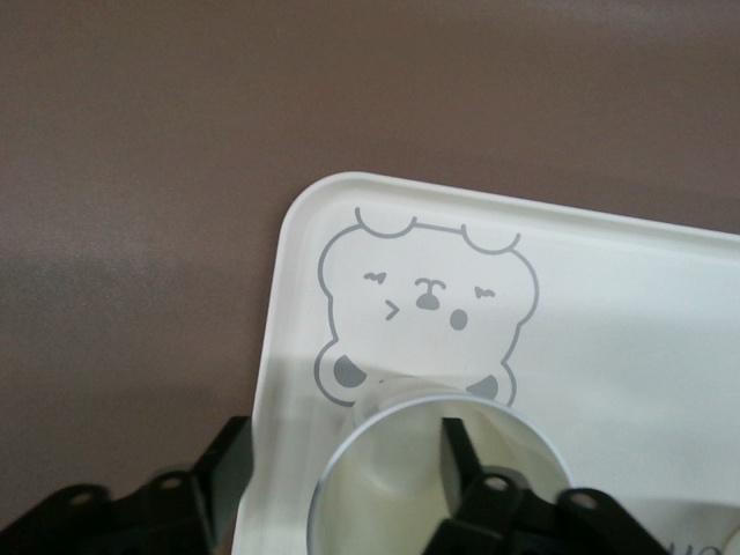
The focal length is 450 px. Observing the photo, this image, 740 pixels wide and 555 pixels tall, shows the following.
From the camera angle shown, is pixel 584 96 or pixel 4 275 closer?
pixel 4 275

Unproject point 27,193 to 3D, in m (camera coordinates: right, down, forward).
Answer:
(-0.154, -0.040, 0.197)

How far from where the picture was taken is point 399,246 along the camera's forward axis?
8.01 inches

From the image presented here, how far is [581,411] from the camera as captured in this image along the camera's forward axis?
208 millimetres

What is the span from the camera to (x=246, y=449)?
152 mm

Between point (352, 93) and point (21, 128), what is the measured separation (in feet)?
0.488

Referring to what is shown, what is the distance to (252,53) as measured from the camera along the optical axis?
0.677ft

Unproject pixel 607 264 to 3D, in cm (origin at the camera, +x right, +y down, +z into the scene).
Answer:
(11.1, -0.9, 21.1)

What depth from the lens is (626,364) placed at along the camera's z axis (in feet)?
0.691

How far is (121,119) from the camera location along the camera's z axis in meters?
0.201

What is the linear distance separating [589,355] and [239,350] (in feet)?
0.529

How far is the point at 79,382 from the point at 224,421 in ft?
0.217

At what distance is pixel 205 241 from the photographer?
0.202m

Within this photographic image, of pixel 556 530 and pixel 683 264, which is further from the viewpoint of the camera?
pixel 683 264

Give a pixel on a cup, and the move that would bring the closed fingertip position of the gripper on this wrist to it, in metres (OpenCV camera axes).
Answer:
(393, 485), offset (0.019, 0.025, 0.027)

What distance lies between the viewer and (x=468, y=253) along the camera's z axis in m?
0.206

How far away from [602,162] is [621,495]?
0.159m

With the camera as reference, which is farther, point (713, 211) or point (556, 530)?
point (713, 211)
